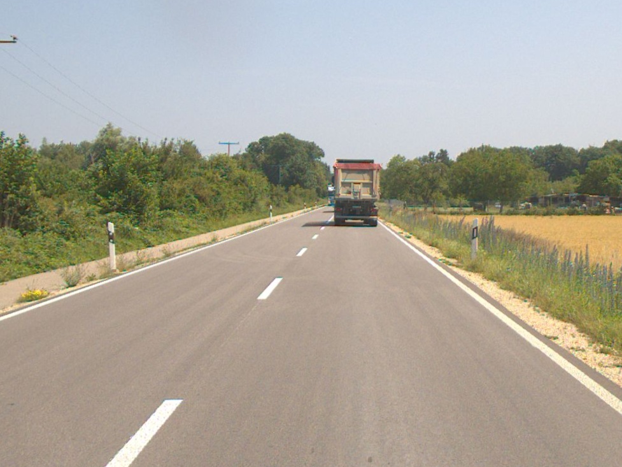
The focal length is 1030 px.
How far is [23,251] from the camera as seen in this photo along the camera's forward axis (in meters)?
29.0

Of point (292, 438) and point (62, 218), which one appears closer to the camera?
point (292, 438)

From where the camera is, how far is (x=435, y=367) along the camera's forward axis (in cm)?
946

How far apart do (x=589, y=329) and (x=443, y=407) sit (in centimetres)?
557

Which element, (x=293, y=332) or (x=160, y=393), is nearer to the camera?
(x=160, y=393)

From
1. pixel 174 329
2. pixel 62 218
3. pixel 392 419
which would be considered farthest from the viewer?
pixel 62 218

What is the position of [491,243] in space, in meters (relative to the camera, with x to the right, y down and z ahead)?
(5.06, 0.25, 28.54)

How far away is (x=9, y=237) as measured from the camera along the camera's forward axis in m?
28.5

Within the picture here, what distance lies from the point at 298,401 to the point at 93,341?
174 inches

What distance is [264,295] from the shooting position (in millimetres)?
16430

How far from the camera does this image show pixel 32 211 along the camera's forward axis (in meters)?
34.2

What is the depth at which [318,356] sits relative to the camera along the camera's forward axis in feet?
32.9

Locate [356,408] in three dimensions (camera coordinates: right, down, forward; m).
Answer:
(0.34, 1.22, 7.58)

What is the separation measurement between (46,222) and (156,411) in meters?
27.7

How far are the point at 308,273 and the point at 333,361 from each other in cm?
1158

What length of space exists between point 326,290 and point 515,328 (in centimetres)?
542

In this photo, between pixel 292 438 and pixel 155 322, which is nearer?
pixel 292 438

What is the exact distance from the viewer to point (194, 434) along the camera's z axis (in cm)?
686

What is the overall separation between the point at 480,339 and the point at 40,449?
6.05 meters

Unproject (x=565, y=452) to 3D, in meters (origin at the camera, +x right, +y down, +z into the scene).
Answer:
(1.59, 1.30, 6.37)

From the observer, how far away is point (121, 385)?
28.7ft

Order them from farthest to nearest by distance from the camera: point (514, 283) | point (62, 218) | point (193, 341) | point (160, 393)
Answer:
point (62, 218)
point (514, 283)
point (193, 341)
point (160, 393)

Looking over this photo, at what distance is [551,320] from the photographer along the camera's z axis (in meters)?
13.7
